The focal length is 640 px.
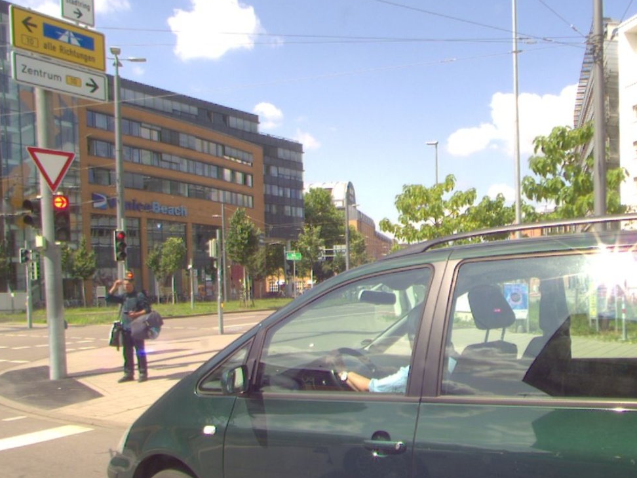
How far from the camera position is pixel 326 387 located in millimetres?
3375

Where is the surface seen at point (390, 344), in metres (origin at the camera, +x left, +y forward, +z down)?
(-0.50, 4.33, 0.69)

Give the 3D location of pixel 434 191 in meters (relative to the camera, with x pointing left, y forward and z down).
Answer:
(-5.28, 28.87, -2.06)

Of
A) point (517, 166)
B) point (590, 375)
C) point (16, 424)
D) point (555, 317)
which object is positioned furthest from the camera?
point (517, 166)

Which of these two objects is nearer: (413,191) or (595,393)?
(595,393)

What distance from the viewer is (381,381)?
287cm

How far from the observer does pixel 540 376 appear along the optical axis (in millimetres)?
2969

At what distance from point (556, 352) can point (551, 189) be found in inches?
640

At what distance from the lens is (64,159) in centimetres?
1246

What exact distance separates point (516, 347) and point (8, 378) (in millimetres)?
12101

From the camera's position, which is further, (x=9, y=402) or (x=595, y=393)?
(x=9, y=402)

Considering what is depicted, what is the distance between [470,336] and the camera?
2.38 meters

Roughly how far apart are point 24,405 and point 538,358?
870 centimetres

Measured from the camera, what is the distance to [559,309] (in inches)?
139

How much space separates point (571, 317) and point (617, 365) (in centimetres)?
71

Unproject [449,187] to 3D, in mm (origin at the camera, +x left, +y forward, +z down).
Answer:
(-5732, 27690, -2173)

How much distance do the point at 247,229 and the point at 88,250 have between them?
3120 cm

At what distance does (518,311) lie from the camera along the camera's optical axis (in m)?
2.56

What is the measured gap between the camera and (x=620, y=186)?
56.8ft

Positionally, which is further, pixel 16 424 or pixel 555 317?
pixel 16 424

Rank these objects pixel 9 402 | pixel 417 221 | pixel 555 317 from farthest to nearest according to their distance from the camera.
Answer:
pixel 417 221, pixel 9 402, pixel 555 317

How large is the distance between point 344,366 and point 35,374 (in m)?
11.3

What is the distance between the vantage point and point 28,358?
1645 centimetres
